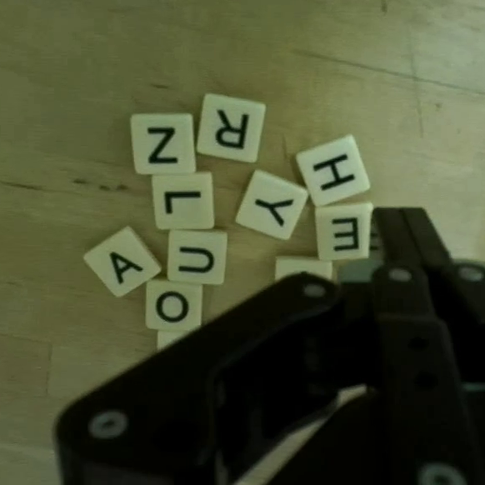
Ignore everything else; how wide is the white tile @ <234, 117>, in cm? Digits only.
=> 2
Quick one: depth of the white tile @ <234, 117>, in cm? Digits only.
=> 18
